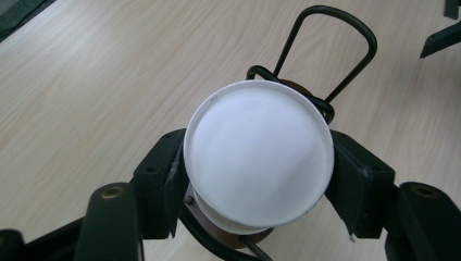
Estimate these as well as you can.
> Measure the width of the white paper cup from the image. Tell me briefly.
To fit around the white paper cup, the fingers should spread 51 mm.
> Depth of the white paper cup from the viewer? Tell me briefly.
The distance between the lens and the white paper cup is 81 mm.
